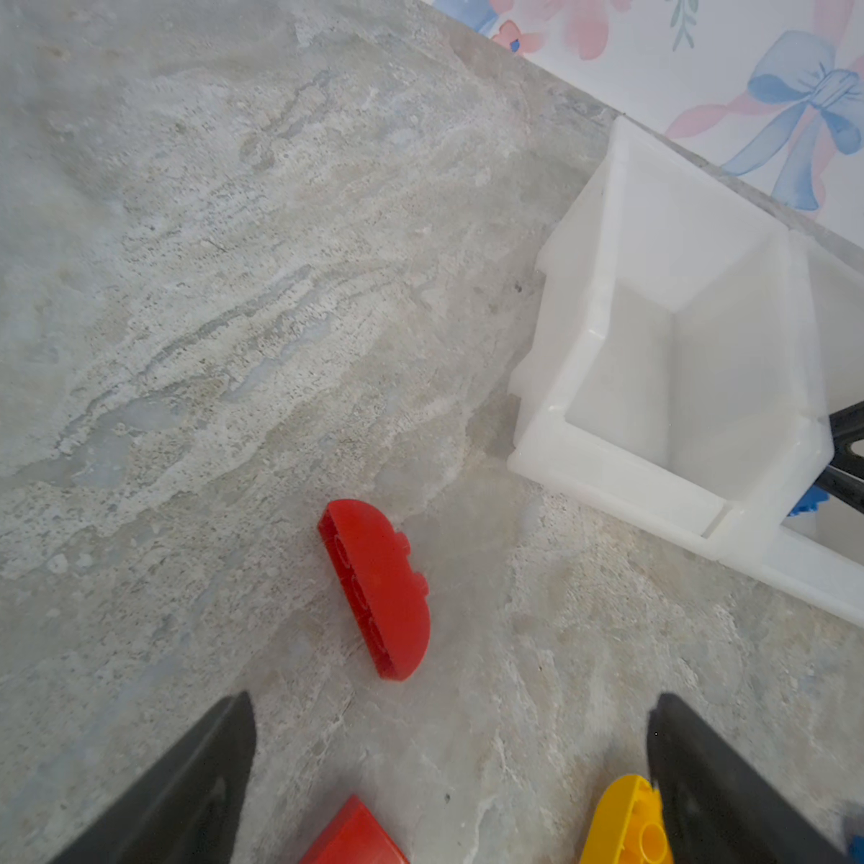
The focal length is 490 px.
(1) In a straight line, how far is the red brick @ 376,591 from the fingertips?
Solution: 0.084 meters
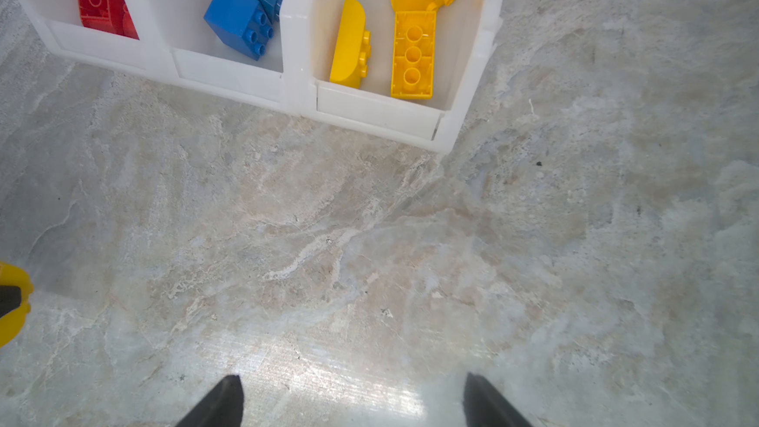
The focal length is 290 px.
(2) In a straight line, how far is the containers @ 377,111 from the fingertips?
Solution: 0.174 meters
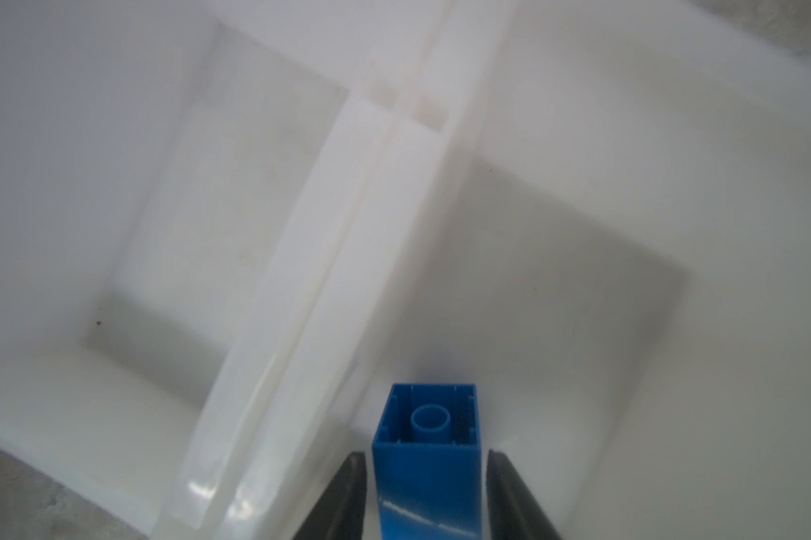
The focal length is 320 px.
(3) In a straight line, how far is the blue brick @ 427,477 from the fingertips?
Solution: 0.003 meters
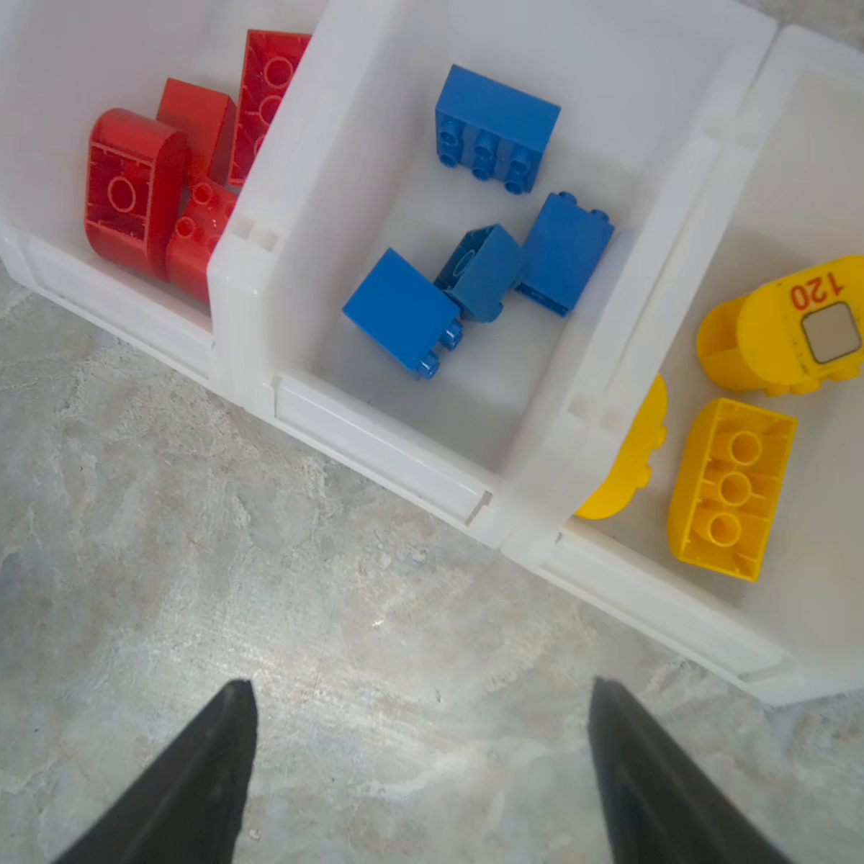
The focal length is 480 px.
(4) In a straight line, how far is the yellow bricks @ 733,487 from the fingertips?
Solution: 0.170 meters
